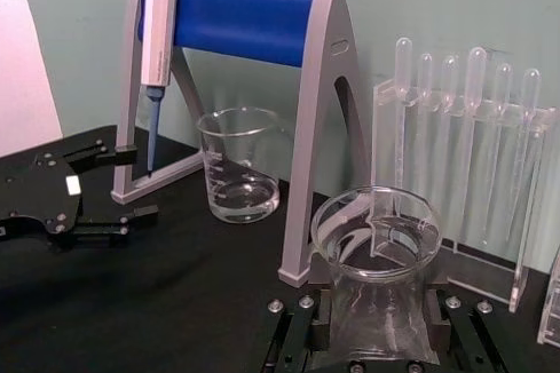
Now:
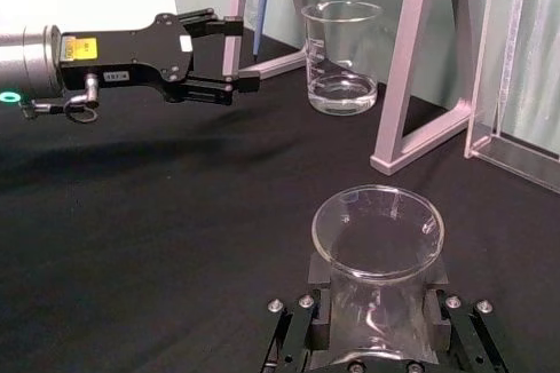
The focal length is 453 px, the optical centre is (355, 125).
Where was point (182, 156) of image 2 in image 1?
[71, 297]
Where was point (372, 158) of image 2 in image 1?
[280, 272]
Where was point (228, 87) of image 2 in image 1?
[123, 229]
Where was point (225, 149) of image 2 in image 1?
[121, 281]
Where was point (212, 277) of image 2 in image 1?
out of view
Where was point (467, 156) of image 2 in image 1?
[372, 255]
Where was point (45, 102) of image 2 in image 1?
out of view
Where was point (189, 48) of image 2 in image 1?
[77, 190]
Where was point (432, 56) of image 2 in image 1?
[329, 155]
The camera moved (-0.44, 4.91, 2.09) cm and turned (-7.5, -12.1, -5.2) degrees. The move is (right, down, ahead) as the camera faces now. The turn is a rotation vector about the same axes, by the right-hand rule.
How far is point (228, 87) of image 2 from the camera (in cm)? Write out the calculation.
Same point in image 1: (123, 229)
Lens distortion: small
Corrected for the turn = (123, 229) rotated by (7.5, 12.1, 5.2) degrees = (231, 147)
Parallax in y = 147 - 87 = 60 px
Pixels from centre = 147 - 125 = 22 px
Depth = (focal length * move down - pixels from centre * move ahead) / parallax = (453 * 4.91 - 22 * 2.09) / 60 = (2224.23 - 45.98) / 60 = 2178.25 / 60 = 36.3 cm
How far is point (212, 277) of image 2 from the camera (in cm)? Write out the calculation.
Same point in image 1: out of view, so can't triangulate
Depth: about 31.8 cm
